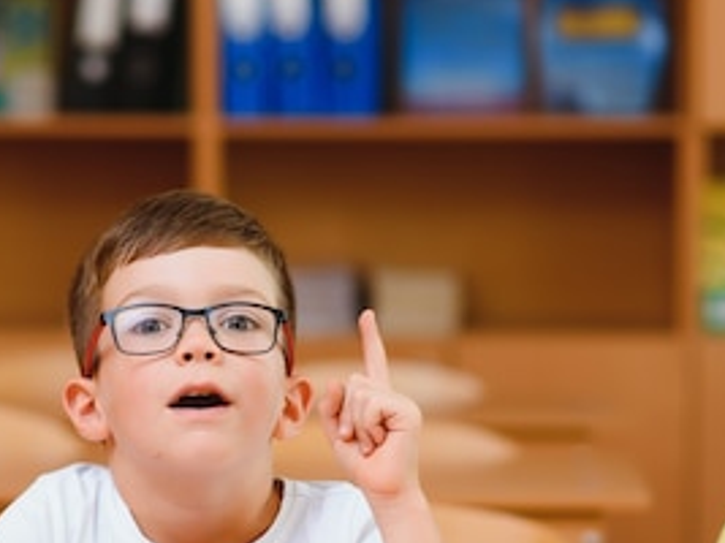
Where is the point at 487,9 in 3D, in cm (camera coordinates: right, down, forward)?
(27, -56, 508)

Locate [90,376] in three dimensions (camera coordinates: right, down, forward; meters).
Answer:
(-0.23, 0.09, 1.99)

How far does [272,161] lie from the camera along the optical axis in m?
5.29

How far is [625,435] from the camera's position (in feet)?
15.8

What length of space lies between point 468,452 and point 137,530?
1.77 meters

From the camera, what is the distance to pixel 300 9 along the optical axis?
4.84 meters

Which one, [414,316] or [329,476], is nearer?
[329,476]

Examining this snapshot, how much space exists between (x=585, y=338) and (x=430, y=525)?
3041 millimetres

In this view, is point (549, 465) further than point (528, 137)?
No

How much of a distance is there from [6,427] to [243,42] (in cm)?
131

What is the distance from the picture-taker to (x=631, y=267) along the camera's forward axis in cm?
529

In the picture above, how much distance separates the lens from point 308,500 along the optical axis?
207 centimetres

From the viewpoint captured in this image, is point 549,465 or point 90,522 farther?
point 549,465

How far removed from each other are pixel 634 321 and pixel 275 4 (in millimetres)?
1118

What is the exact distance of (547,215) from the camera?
5.30m

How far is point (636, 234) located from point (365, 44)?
0.83 metres

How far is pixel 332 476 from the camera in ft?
11.6

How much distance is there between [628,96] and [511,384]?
651 millimetres

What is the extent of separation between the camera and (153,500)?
1.99 metres

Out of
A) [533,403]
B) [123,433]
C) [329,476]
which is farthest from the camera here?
[533,403]

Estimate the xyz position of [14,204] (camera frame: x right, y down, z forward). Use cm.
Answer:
(-78, -15, 528)

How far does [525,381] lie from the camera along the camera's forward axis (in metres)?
4.84

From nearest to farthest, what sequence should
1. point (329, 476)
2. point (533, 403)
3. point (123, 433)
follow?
point (123, 433)
point (329, 476)
point (533, 403)
